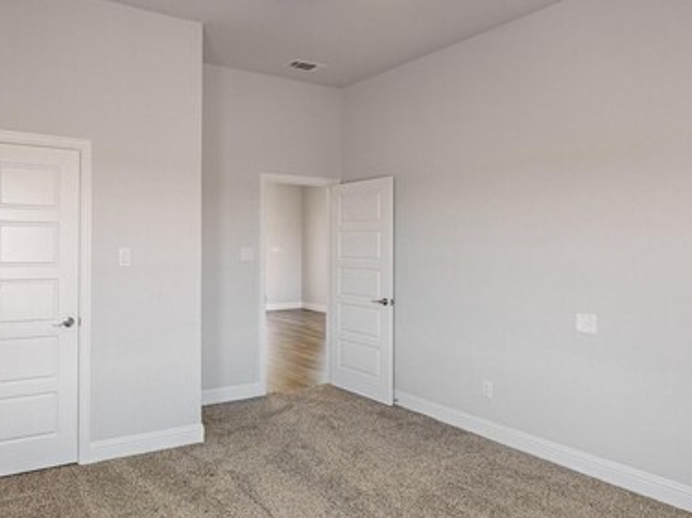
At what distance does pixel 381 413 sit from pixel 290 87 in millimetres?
3396

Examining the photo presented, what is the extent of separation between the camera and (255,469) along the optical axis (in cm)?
352

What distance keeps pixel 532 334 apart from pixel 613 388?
2.07 feet

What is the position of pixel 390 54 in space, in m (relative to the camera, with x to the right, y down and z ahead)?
(0.37, -1.87, 4.80)

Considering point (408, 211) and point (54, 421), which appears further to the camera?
point (408, 211)

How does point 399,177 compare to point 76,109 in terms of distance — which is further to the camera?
point 399,177

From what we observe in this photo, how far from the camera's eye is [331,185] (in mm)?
5837

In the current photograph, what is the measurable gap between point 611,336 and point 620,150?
122 centimetres

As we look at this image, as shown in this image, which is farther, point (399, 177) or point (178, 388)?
point (399, 177)

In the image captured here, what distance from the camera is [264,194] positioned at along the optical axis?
528 centimetres

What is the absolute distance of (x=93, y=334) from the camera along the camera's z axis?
350 centimetres

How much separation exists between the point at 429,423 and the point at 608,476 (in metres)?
1.38

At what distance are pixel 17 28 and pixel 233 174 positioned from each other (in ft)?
7.52

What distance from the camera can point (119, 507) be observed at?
2897mm

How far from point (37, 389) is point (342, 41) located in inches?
142

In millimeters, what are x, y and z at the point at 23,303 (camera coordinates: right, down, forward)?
(-2156, 296, 3226)

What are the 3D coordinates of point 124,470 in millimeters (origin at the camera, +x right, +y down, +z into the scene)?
(-1499, 1427, 3375)

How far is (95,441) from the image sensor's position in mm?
3493

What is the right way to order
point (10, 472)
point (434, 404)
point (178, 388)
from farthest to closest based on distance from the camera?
point (434, 404), point (178, 388), point (10, 472)

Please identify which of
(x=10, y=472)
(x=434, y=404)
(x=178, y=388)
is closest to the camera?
(x=10, y=472)

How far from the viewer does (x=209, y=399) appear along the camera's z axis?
4.91m

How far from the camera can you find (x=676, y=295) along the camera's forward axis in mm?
3424

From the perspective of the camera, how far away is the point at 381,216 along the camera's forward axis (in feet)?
17.2
